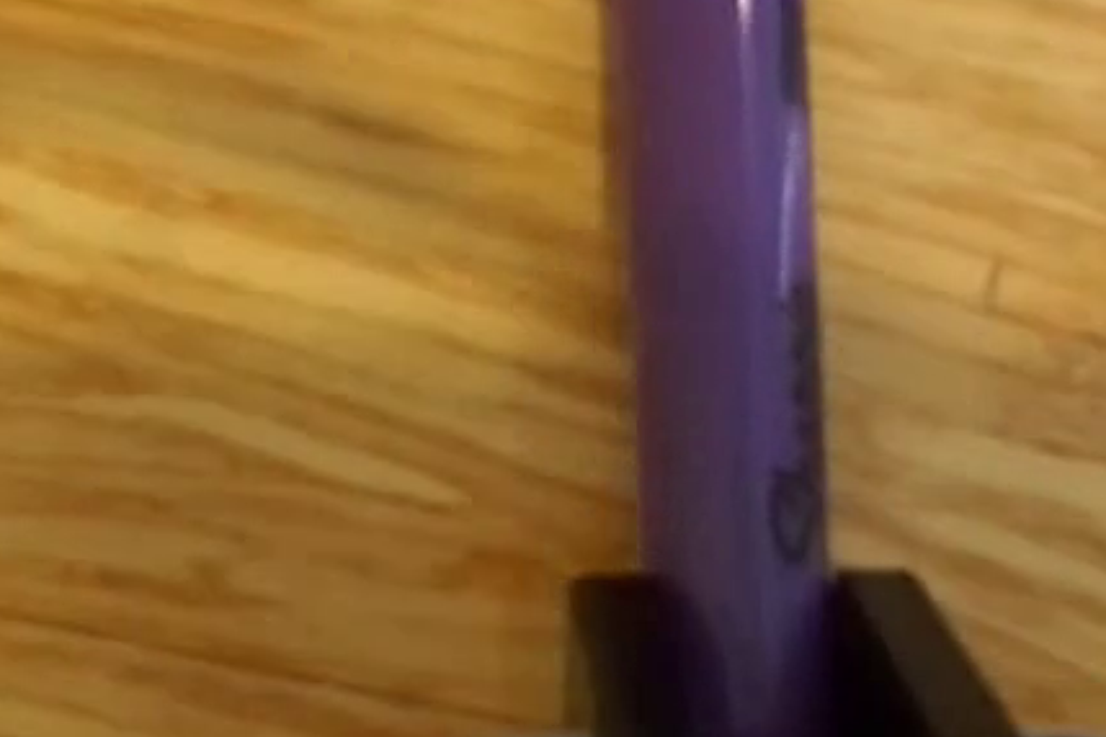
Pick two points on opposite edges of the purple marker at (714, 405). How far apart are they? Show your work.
Physical size ≈ 1.7 cm
Opposite edges: (637, 409), (819, 400)
Size in pixels = √((819 − 637)² + (409 − 400)²) = 182 px
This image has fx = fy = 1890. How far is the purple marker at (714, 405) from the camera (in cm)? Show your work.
Distance from the camera = focal length × physical size ÷ size in pixels = 1890 × 1.7 ÷ 182 = 17.7 cm
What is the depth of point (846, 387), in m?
0.193
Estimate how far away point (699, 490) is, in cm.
17.1
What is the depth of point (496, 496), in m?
0.190
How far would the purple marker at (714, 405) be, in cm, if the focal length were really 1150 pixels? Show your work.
Distance from the camera = focal length × physical size ÷ size in pixels = 1150 × 1.7 ÷ 182 = 10.7 cm
